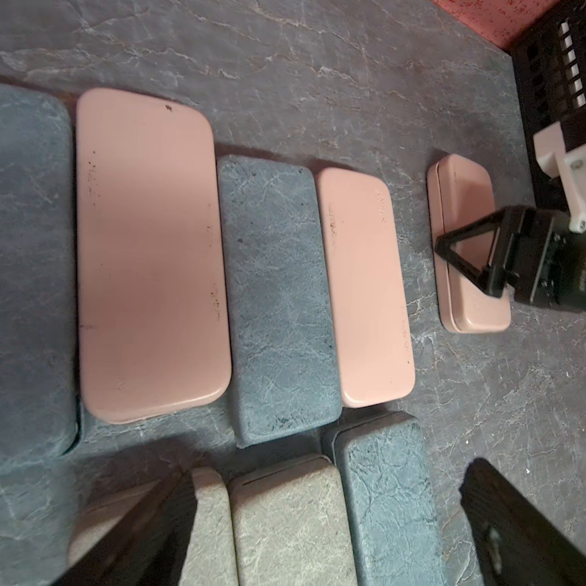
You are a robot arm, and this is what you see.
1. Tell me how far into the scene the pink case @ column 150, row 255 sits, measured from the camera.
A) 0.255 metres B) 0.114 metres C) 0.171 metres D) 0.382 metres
C
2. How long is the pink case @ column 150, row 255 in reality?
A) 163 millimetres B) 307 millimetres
A
